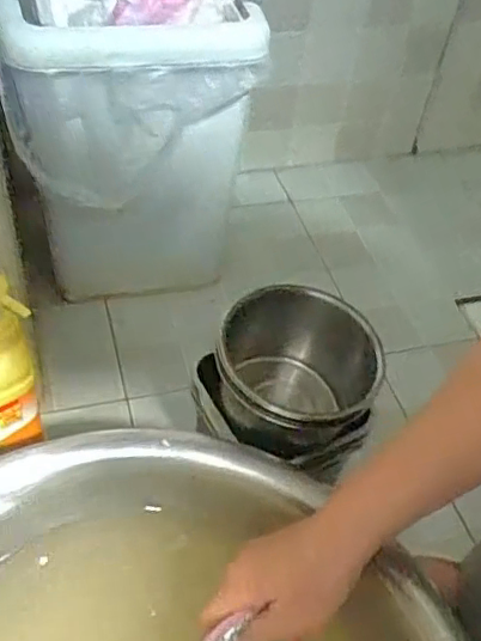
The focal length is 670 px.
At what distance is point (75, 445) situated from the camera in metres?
0.532

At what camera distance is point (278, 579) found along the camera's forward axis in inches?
16.69

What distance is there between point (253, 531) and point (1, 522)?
19.9cm

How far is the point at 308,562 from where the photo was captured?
42.2cm

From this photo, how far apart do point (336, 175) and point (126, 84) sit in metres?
0.499

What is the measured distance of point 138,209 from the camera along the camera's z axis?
2.365ft

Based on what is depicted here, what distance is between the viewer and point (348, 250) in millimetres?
981

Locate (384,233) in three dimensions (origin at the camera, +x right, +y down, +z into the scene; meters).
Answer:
(0.216, -0.130, 1.012)

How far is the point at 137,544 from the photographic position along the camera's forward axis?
54.7 cm

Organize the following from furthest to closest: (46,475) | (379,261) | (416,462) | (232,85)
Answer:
(379,261) > (232,85) > (46,475) > (416,462)

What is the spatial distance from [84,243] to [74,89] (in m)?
0.185

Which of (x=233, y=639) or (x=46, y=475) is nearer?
(x=233, y=639)

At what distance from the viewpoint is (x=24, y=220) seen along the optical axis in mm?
701

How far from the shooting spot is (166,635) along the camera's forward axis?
51.5cm

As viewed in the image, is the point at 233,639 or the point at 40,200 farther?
the point at 40,200

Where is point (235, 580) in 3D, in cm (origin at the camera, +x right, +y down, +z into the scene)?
(-0.4, 16.9, 44.2)

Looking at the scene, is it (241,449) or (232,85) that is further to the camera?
(232,85)

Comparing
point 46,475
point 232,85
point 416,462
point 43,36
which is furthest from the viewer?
point 232,85

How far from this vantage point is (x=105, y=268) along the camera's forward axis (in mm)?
783

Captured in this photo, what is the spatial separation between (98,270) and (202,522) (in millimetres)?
345

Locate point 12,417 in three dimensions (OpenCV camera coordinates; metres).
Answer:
(-0.193, 0.083, 0.569)

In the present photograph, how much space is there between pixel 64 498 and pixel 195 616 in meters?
0.138

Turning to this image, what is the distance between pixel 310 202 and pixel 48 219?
1.425 feet
